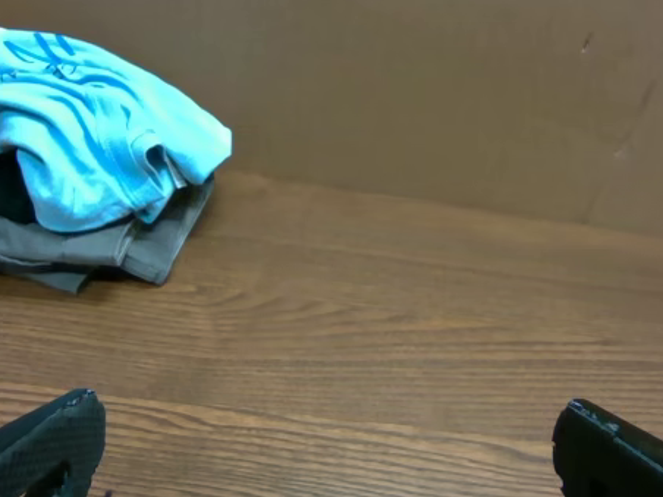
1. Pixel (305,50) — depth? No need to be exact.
0.53 m.
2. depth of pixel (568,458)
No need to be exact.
0.09 m.
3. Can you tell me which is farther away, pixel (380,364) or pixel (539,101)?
Pixel (539,101).
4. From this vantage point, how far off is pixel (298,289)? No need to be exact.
0.42 m.
